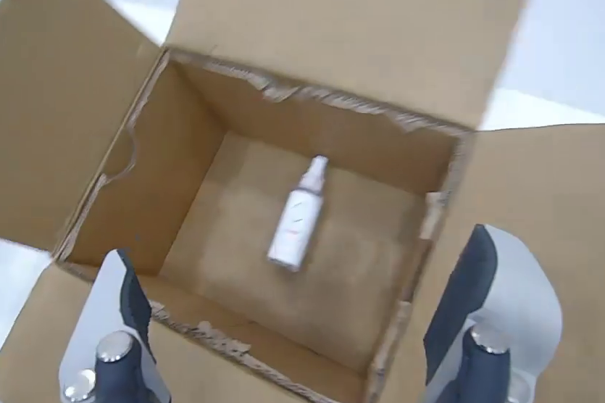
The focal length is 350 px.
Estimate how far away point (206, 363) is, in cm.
26.1
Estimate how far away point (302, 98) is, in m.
0.317
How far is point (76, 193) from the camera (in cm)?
31.2
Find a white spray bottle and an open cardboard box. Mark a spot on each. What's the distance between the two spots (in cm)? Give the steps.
White spray bottle: at (298, 215), depth ≈ 40.6 cm
Open cardboard box: at (329, 1), depth ≈ 29.7 cm
Difference across the image ≈ 19.1 cm
Depth difference = 40.6 − 29.7 = 10.9 cm
Total distance = √(difference across the image² + depth difference²) = √(19.1² + 10.9²) = 22.0 cm
